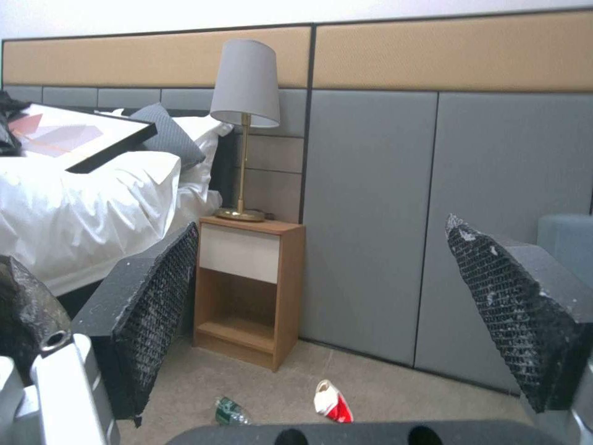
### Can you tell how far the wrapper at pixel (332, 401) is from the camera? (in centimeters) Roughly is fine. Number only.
99

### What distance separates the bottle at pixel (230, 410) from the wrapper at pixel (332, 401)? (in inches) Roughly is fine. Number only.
13

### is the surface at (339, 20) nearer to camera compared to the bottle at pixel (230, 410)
no

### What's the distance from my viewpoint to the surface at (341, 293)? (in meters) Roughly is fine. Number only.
1.33

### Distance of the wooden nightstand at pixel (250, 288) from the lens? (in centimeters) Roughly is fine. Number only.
140

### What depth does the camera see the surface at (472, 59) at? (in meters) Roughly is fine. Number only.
1.18

